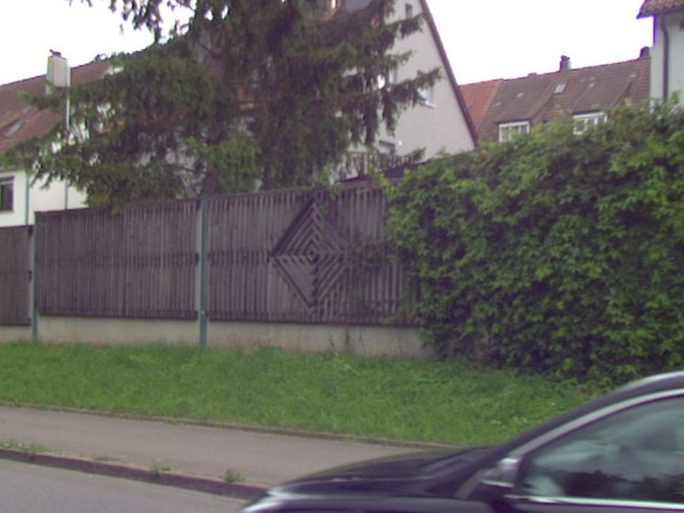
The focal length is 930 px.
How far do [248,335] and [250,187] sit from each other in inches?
125

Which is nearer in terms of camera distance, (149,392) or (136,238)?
(149,392)

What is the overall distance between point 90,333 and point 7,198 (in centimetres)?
2347

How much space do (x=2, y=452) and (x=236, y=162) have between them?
7169 mm

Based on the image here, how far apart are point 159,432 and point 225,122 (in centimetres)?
747

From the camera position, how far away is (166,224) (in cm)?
1641

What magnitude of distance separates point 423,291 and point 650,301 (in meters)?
3.44

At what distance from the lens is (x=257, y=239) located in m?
15.0

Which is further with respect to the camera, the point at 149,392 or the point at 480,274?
the point at 149,392

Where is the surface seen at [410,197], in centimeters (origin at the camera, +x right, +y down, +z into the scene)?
(93, -78, 1311)

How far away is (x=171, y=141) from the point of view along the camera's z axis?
19162mm

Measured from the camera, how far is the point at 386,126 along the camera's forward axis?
62.5 feet

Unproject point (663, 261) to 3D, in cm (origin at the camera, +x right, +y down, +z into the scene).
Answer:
(344, 6, 1034)

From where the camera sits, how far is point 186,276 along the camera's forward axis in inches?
630

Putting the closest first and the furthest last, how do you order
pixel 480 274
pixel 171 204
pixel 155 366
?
pixel 480 274 < pixel 155 366 < pixel 171 204

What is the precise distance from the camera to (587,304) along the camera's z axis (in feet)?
35.1

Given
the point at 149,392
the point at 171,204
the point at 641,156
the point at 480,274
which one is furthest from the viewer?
the point at 171,204

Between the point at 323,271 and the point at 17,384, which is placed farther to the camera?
the point at 17,384

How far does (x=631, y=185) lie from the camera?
10.5 m

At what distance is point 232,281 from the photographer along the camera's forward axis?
15340mm

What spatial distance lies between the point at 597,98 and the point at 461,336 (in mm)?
44351

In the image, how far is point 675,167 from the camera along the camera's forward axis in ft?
33.8

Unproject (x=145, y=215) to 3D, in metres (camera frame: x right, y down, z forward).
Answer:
(-3.54, -0.71, 16.61)
